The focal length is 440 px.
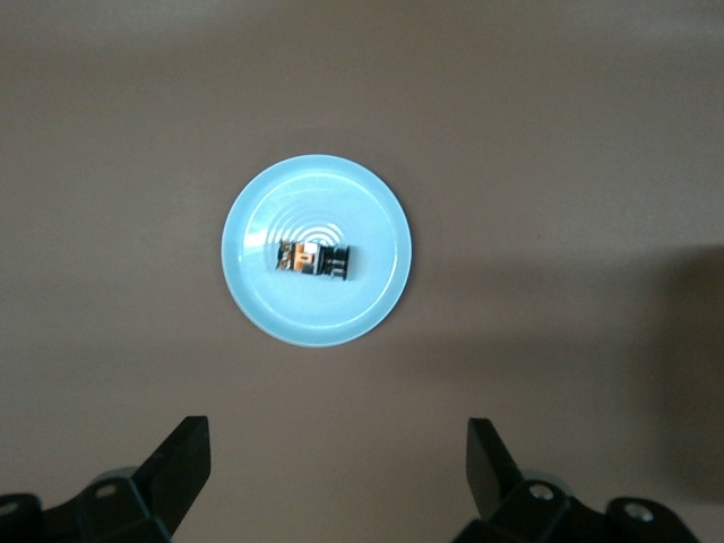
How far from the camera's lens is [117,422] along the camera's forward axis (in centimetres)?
46.5

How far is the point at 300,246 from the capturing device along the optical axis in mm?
408

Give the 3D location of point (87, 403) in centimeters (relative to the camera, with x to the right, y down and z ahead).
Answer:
(-29.8, 13.6, 46.5)

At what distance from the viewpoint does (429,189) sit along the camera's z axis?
434 mm

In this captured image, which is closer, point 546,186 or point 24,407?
point 546,186

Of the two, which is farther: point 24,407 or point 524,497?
point 24,407

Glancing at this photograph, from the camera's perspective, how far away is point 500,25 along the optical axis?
1.385 feet

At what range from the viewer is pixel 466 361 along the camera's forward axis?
440mm

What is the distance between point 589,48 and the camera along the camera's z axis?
418mm

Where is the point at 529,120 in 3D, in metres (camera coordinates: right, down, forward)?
(0.160, -0.152, 0.425)

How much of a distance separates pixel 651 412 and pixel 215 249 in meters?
0.47

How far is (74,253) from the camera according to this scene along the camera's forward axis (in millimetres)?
458

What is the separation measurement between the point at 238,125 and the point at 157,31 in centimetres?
12.6

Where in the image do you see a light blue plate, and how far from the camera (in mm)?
(317, 321), 442 mm

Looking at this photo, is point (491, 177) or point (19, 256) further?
point (19, 256)

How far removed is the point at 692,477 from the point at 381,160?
17.44 inches

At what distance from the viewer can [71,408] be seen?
18.37 inches

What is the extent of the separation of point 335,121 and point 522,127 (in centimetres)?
18.3

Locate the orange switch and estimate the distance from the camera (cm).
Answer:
[313,261], 40.7 cm
